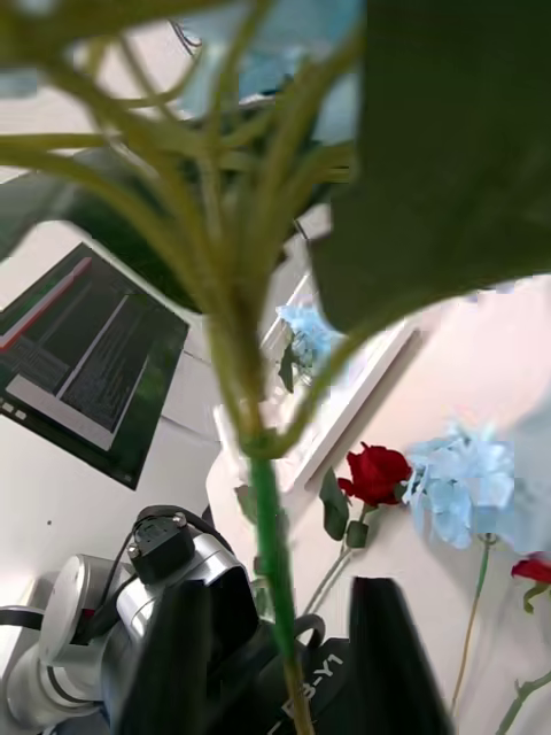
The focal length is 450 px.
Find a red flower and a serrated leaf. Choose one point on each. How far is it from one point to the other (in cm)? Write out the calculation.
Red flower: pixel (373, 476), depth ≈ 51.6 cm
Serrated leaf: pixel (356, 534), depth ≈ 54.5 cm
Offset across the image ≈ 7.9 cm
Depth offset = 54.5 - 51.6 = 2.9 cm
Total distance = sqrt(offset across the image^2 + depth offset^2) = sqrt(7.9^2 + 2.9^2) = 8.4 cm
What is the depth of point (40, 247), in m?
1.95
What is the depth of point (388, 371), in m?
0.68
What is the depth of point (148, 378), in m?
1.75
